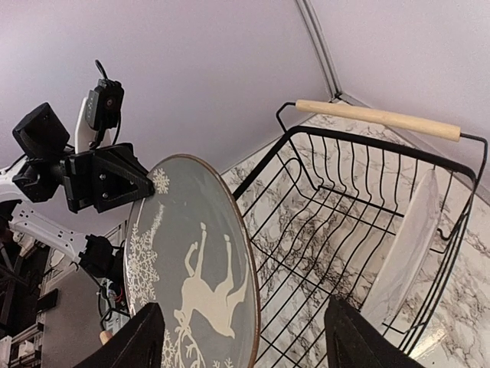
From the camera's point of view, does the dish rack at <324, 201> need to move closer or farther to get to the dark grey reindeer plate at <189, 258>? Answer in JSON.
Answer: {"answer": "closer"}
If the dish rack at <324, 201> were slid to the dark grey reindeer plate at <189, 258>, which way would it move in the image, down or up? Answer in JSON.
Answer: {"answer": "down"}
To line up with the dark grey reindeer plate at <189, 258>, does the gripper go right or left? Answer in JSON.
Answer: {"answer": "left"}
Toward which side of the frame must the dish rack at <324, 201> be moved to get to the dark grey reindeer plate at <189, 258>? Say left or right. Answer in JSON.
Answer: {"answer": "left"}
